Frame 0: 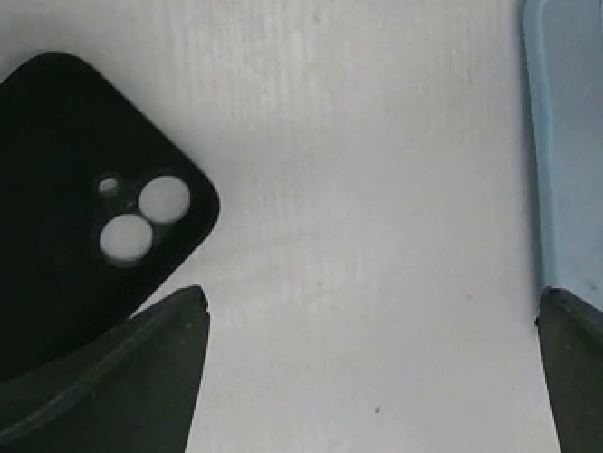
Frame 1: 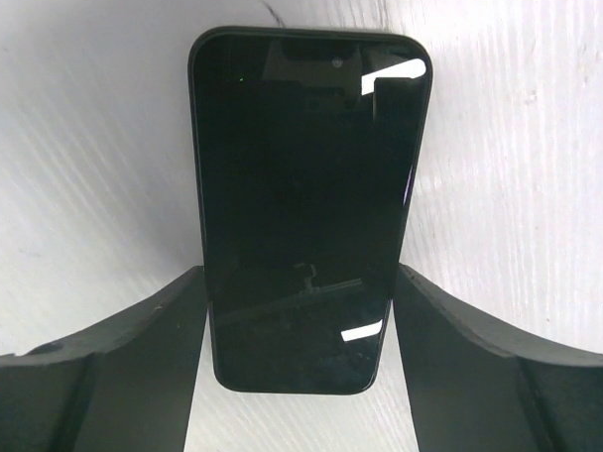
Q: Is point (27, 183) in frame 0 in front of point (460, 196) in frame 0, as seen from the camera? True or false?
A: true
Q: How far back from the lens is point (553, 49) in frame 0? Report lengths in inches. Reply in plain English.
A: Looks like 11 inches.
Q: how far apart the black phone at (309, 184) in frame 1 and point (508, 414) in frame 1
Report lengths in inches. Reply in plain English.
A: Approximately 3 inches.
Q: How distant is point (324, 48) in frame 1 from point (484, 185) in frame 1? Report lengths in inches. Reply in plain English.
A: That's roughly 3 inches.
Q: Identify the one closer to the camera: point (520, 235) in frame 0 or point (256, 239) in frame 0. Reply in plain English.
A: It's point (256, 239) in frame 0.
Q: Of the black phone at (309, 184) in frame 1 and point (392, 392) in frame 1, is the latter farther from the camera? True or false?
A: true
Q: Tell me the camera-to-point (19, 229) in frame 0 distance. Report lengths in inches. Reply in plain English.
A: The depth is 9 inches.
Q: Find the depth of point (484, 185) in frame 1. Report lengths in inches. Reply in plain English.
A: That's 6 inches.
